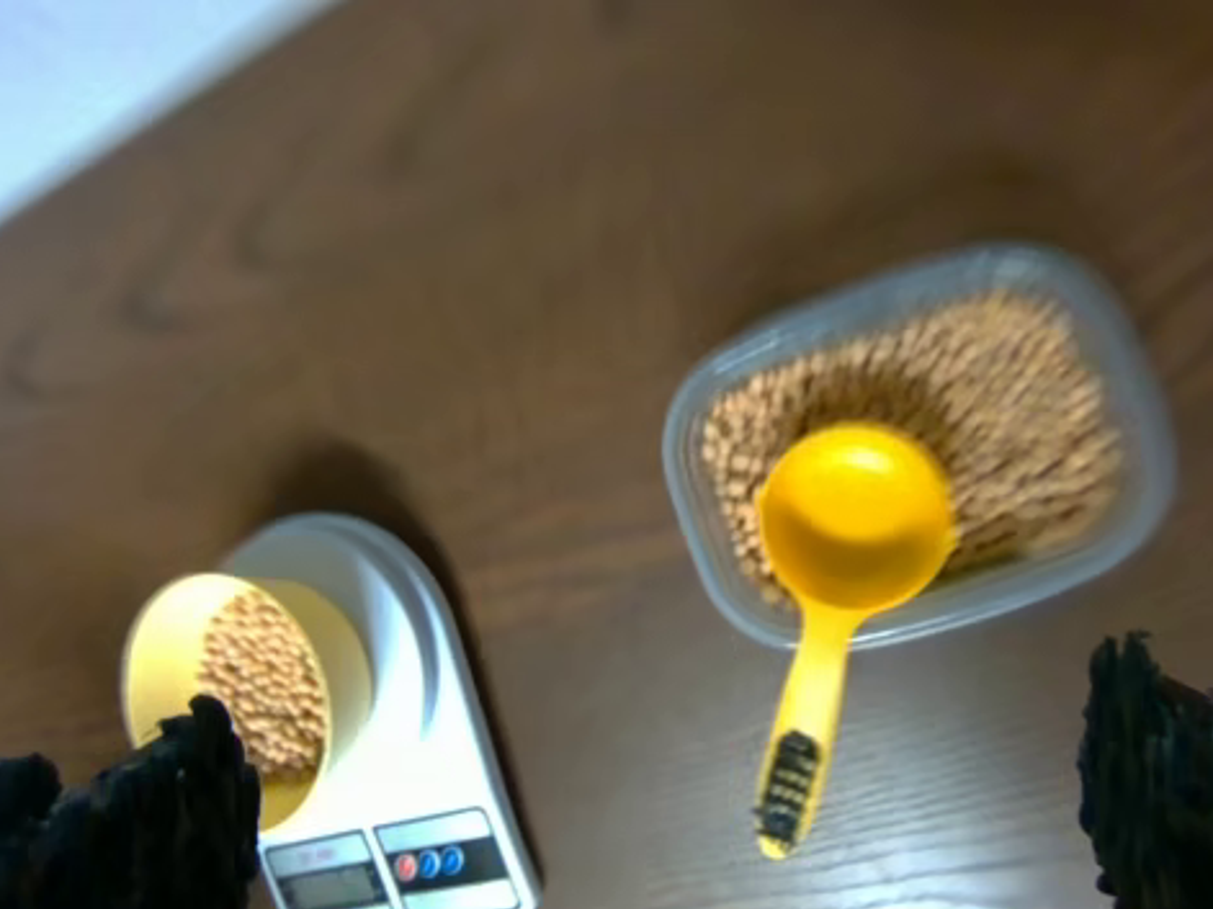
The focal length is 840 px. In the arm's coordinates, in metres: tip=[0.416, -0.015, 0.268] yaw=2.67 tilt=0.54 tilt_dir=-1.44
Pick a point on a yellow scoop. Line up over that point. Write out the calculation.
Yellow scoop: at (856, 493)
Going straight down, the gripper lands at: (837, 564)
Error right in the picture ≈ 0.007 m
Error up in the picture ≈ 0.025 m
Picture right, in the arm's axes = (cos(yaw), sin(yaw)) = (cos(2.67), sin(2.67)) = (-0.891, 0.454)
Picture up, in the arm's axes = (-sin(yaw), cos(yaw)) = (-0.454, -0.891)
Move = error right * picture right + error up * picture up = 0.007 * (-0.891, 0.454) + 0.025 * (-0.454, -0.891) = (-0.018, -0.019) m
Goal = tip + move = (0.416, -0.015) + (-0.018, -0.019) = (0.398, -0.034) m
Length of the move = sqrt((-0.018)^2 + (-0.019)^2) = 0.026 m
Lined up to begin with (within 0.02 m)? 0.026 >= 0.02, so no
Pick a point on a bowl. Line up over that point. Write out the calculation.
Bowl: at (173, 619)
Going straight down, the gripper lands at: (837, 564)
Error right in the picture ≈ -0.306 m
Error up in the picture ≈ -0.040 m
Picture right, in the arm's axes = (cos(yaw), sin(yaw)) = (cos(2.67), sin(2.67)) = (-0.891, 0.454)
Picture up, in the arm's axes = (-sin(yaw), cos(yaw)) = (-0.454, -0.891)
Move = error right * picture right + error up * picture up = -0.306 * (-0.891, 0.454) + (-0.040) * (-0.454, -0.891) = (0.291, -0.103) m
Goal = tip + move = (0.416, -0.015) + (0.291, -0.103) = (0.707, -0.118) m
Length of the move = sqrt(0.291^2 + (-0.103)^2) = 0.309 m
Lined up to begin with (within 0.02 m)? 0.309 >= 0.02, so no
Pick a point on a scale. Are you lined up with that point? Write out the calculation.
Scale: at (397, 853)
Going straight down, the gripper lands at: (837, 564)
Error right in the picture ≈ -0.220 m
Error up in the picture ≈ -0.161 m
Picture right, in the arm's axes = (cos(yaw), sin(yaw)) = (cos(2.67), sin(2.67)) = (-0.891, 0.454)
Picture up, in the arm's axes = (-sin(yaw), cos(yaw)) = (-0.454, -0.891)
Move = error right * picture right + error up * picture up = -0.220 * (-0.891, 0.454) + (-0.161) * (-0.454, -0.891) = (0.269, 0.044) m
Goal = tip + move = (0.416, -0.015) + (0.269, 0.044) = (0.685, 0.029) m
Length of the move = sqrt(0.269^2 + 0.044^2) = 0.273 m
Lined up (within 0.02 m)? 0.273 >= 0.02, so no
